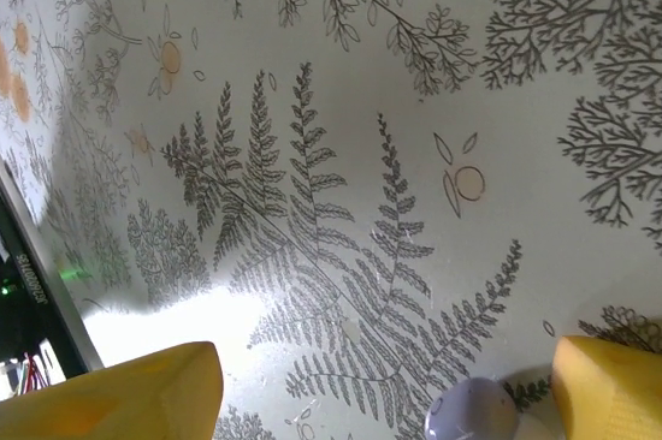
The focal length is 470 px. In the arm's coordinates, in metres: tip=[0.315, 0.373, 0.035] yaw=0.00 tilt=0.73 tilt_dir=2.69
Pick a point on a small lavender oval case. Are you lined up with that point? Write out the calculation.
Small lavender oval case: at (471, 422)
Going straight down, the gripper lands at: (446, 322)
Gap right in the image ≈ 0.013 m
Gap up in the image ≈ -0.013 m
Image right, in the arm's axes = (cos(yaw), sin(yaw)) = (cos(0.00), sin(0.00)) = (1.000, 0.000)
Image up, in the arm's axes = (-sin(yaw), cos(yaw)) = (0.000, 1.000)
Move = gap right × image right + gap up × image up = 0.013 × (1.000, 0.000) + (-0.013) × (0.000, 1.000) = (0.013, -0.013) m
Goal = tip + move = (0.315, 0.373) + (0.013, -0.013) = (0.328, 0.360) m
Length of the move = √(0.013² + (-0.013)²) = 0.018 m
Lined up (within 0.02 m)? 0.018 < 0.02, so yes
